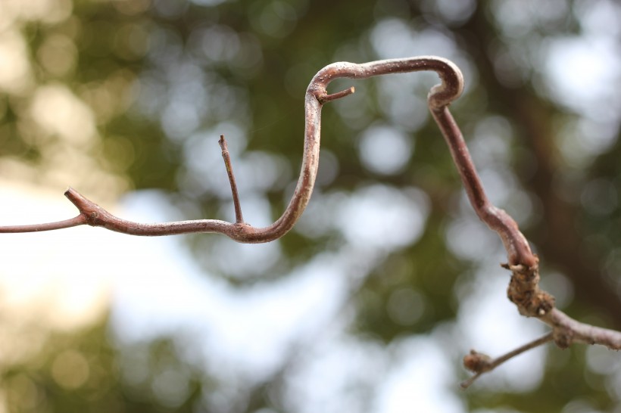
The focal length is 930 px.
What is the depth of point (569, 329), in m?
0.218
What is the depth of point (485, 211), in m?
0.207
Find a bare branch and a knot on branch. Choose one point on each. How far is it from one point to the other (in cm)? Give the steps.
Bare branch: pixel (490, 364), depth ≈ 23.0 cm
Knot on branch: pixel (528, 291), depth ≈ 21.2 cm
Difference in the image plane ≈ 2.1 cm
Depth difference = 23.0 - 21.2 = 1.8 cm
Distance = √(difference in the image plane² + depth difference²) = √(2.1² + 1.8²) = 2.8 cm
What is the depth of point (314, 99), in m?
0.186
